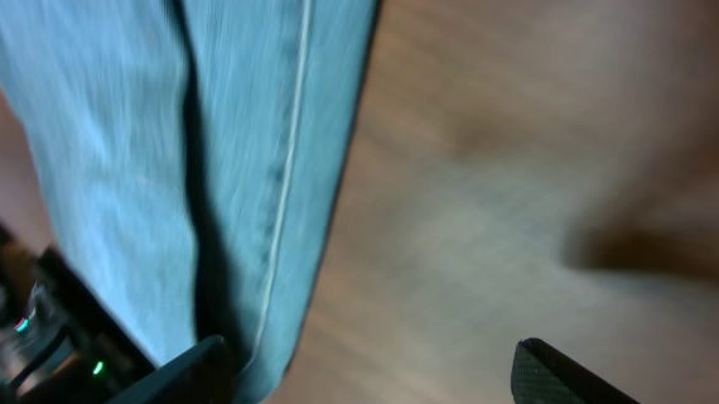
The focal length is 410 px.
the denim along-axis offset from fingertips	9.6 centimeters.
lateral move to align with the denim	Left by 7.7 centimeters.
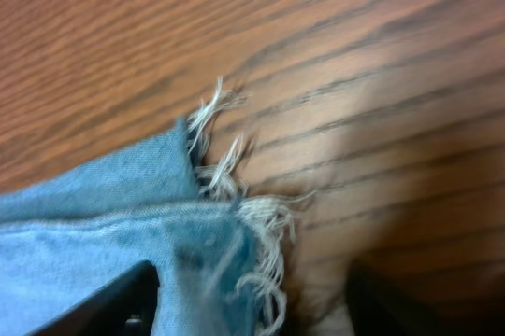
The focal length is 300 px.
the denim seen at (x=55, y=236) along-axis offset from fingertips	4.1 centimeters.
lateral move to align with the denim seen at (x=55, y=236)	Left by 9.1 centimeters.
